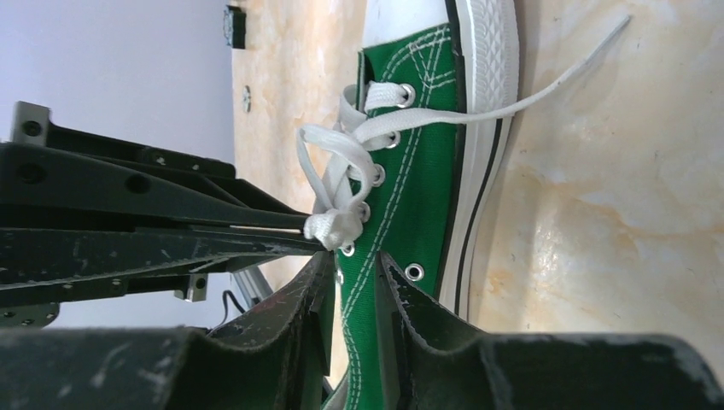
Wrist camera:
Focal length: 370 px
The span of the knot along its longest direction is 2.3 cm.
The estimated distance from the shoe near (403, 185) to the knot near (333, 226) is 3.3 cm.
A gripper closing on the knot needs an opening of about 1.6 cm.
